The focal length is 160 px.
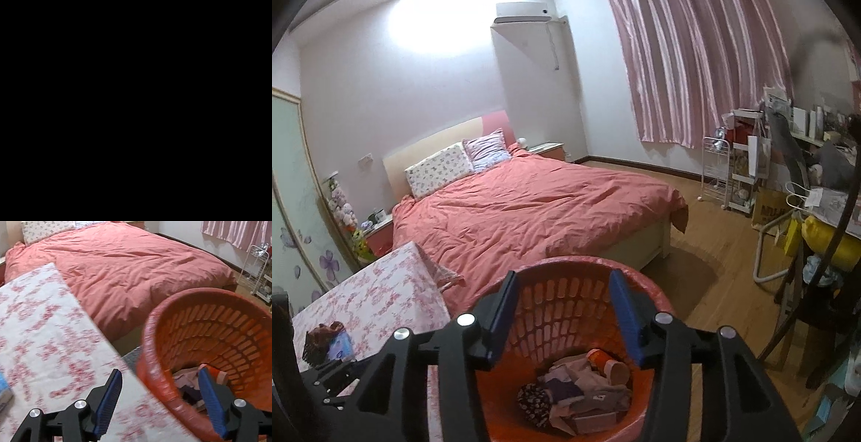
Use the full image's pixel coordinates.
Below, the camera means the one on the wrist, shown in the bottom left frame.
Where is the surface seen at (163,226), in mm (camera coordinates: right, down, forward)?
(450, -2013, 2663)

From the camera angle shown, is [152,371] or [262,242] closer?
[152,371]

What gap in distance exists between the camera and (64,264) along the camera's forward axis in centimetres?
95.9

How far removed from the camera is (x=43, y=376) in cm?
16.8

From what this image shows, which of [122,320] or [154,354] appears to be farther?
[122,320]

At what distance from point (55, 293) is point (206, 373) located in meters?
0.282

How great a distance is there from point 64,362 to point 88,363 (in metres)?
0.031

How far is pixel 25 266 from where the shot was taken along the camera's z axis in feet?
3.357

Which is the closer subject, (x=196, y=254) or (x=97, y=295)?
(x=97, y=295)

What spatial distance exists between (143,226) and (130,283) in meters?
1.978

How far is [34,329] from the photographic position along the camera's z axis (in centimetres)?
21.8

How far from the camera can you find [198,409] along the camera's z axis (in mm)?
328

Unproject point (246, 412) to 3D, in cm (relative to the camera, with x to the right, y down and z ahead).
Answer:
(5.1, 3.9, 5.9)

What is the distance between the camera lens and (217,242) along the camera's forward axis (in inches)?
79.52

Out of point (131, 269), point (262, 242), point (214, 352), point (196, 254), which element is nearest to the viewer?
point (214, 352)

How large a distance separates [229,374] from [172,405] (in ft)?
1.004

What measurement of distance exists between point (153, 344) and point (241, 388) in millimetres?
292

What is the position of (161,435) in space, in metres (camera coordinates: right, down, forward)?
(0.020, 0.096, 0.130)

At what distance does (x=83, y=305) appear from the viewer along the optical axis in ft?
2.089

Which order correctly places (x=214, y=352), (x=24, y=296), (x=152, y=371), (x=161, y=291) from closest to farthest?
1. (x=152, y=371)
2. (x=24, y=296)
3. (x=214, y=352)
4. (x=161, y=291)

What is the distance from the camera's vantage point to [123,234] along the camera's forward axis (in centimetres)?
139.3

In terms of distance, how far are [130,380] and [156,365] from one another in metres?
0.037

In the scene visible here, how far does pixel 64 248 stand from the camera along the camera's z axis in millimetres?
1219
